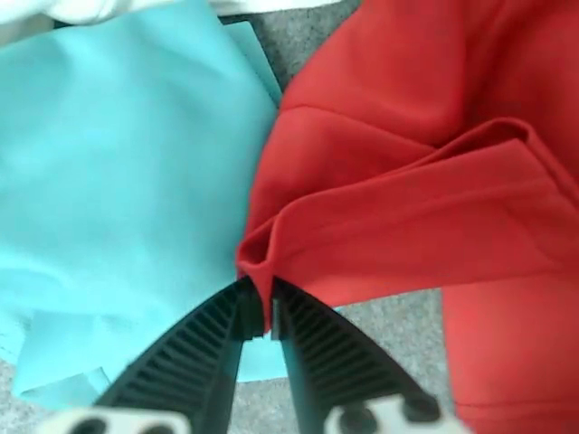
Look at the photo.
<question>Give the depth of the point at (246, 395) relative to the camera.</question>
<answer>177 mm</answer>
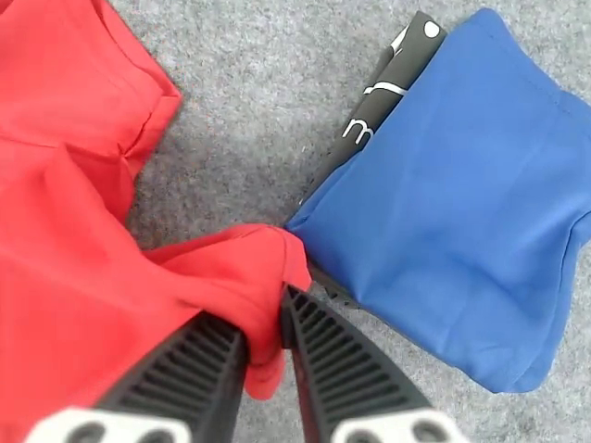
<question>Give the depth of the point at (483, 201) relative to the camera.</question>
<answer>226 mm</answer>
